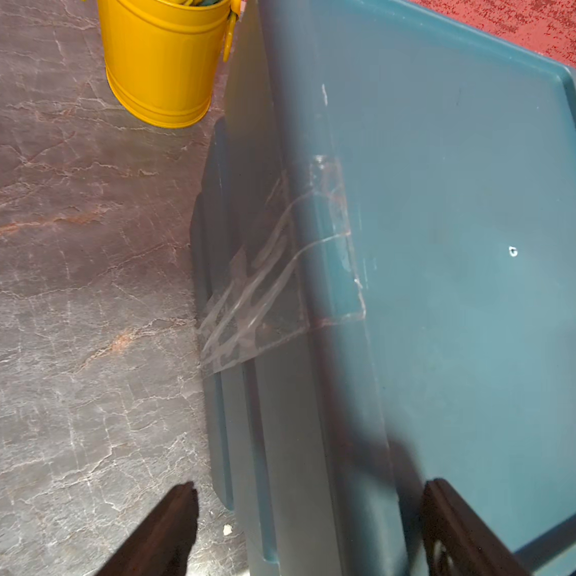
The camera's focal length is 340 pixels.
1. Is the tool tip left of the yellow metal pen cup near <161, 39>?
Nope
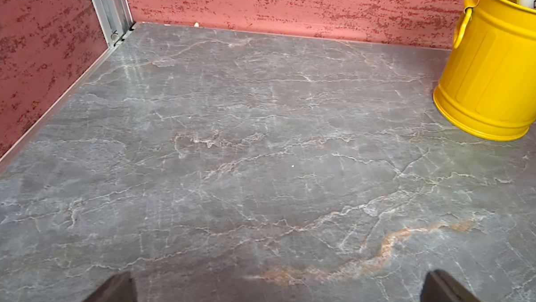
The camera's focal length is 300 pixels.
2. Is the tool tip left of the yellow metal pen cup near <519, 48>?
Yep
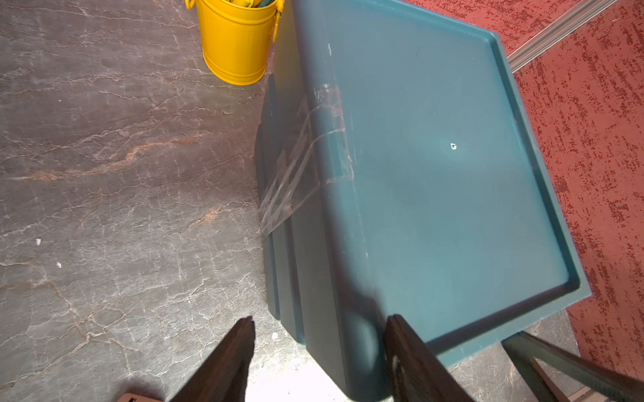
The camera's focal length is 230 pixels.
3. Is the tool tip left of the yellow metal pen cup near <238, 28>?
Nope
